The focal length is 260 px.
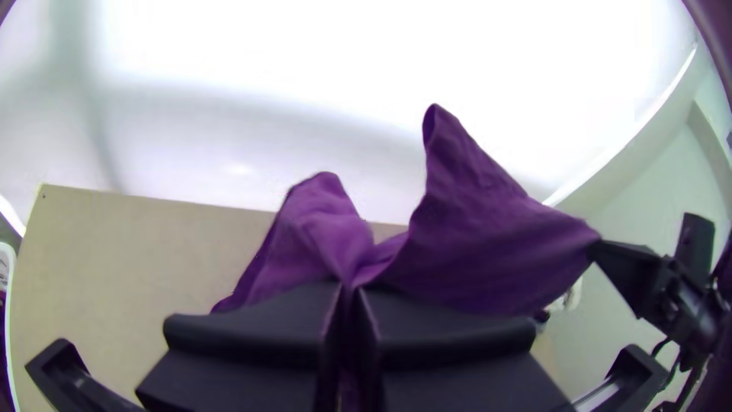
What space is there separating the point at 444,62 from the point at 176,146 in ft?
1.428

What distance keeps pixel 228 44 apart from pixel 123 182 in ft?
1.196

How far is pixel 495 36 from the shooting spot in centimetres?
27.0

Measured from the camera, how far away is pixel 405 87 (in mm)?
348

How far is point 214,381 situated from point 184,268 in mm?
348

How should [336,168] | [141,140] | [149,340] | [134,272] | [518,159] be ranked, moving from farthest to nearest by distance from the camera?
[518,159] > [336,168] > [141,140] > [134,272] > [149,340]

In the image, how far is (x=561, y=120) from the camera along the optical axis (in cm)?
42.7

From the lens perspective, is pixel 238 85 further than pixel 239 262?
No

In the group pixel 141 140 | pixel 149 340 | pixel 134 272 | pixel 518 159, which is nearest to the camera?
pixel 149 340

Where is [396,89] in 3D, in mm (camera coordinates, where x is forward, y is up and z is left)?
(350, 177, -72)

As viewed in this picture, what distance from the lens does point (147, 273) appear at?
27.9 cm

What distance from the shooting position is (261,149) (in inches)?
16.16

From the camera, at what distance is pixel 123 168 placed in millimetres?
358

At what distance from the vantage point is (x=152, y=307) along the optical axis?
25.9cm

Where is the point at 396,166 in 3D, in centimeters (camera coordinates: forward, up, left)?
(50.2, 8.6, -9.6)

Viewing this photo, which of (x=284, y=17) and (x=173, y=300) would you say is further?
(x=173, y=300)

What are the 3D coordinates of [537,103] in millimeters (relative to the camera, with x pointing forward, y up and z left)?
(385, 211, -372)

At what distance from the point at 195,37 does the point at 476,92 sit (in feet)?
1.374

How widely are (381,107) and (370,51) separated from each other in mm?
98

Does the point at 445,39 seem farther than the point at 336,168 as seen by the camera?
No

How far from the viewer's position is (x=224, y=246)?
0.355 meters

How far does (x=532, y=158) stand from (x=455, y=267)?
654 mm

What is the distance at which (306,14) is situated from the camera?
23.7 centimetres
